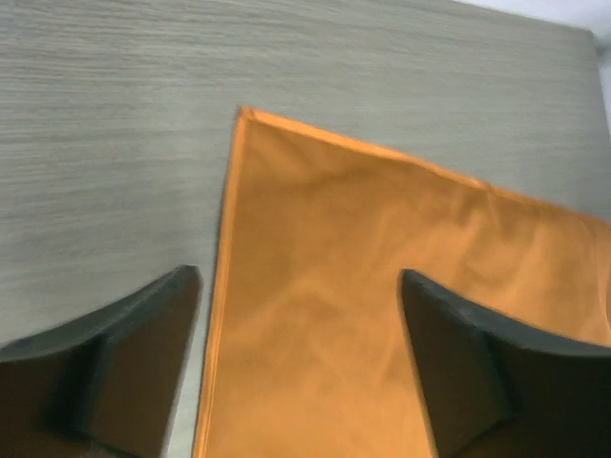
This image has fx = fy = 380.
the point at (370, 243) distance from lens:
29.4 cm
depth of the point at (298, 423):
25.3 cm
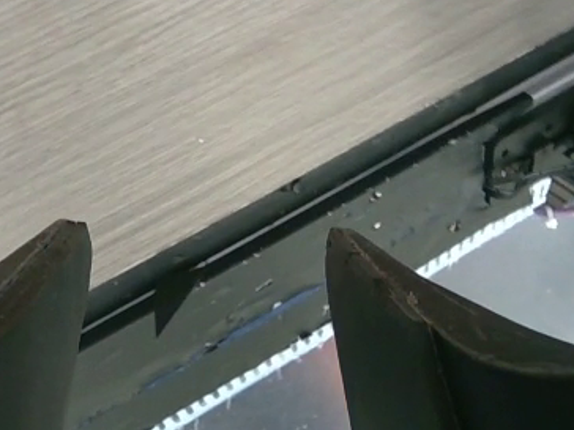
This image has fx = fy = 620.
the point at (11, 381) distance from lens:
9.2 cm
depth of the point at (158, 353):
39.2 cm
